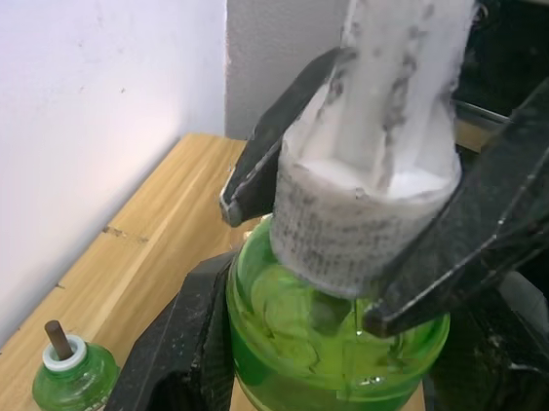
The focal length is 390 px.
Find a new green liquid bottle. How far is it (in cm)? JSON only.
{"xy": [333, 361], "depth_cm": 6.3}
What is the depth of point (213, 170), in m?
0.452
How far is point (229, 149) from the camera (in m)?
0.499
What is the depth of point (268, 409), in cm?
7.3
